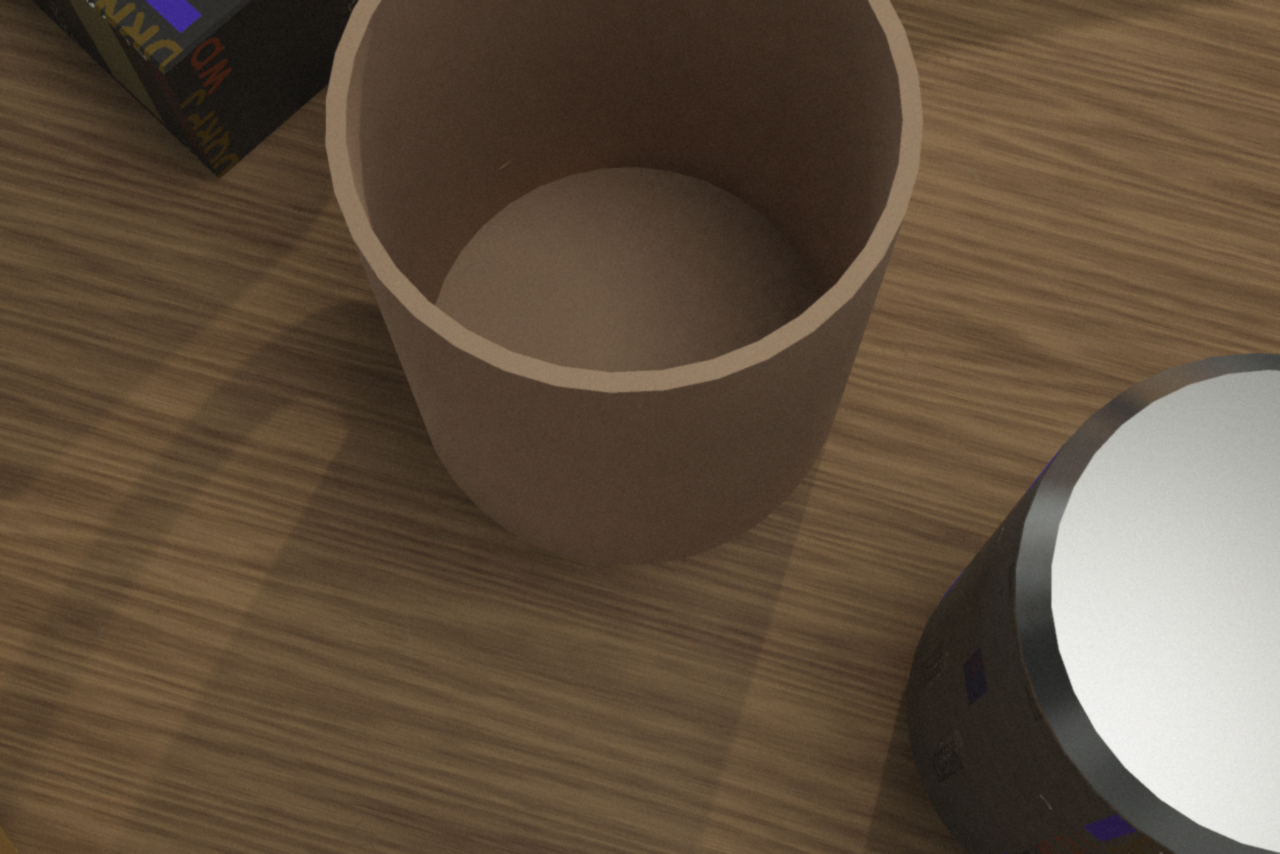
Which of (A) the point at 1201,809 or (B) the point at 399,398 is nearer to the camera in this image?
(A) the point at 1201,809

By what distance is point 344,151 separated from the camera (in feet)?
0.839

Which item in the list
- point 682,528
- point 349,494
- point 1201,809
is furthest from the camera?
point 349,494

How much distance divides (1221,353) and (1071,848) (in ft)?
0.449

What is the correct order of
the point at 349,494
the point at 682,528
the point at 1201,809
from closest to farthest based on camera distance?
the point at 1201,809 → the point at 682,528 → the point at 349,494

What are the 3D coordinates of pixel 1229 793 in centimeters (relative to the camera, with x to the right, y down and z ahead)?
(7.6, 4.7, 22.6)

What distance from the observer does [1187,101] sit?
14.89 inches

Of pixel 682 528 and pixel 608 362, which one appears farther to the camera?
pixel 608 362

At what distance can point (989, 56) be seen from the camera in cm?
38.1

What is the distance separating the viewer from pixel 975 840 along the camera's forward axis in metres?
0.312

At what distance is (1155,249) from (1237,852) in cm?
17.3

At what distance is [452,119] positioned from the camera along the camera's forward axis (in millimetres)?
317

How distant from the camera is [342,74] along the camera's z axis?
0.852ft

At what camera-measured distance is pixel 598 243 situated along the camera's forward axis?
36.4 centimetres

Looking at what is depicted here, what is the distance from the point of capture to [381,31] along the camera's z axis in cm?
26.9

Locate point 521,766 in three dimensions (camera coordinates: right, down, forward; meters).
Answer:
(-0.023, 0.065, 0.335)

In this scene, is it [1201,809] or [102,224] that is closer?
[1201,809]

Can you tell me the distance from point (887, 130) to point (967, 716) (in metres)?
0.093

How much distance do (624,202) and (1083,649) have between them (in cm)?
16.7

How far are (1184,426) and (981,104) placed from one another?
15.4 cm

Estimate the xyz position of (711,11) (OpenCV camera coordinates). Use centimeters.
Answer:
(1.2, -7.2, 30.4)

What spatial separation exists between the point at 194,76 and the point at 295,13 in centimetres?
2.6

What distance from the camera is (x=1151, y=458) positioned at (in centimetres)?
23.9
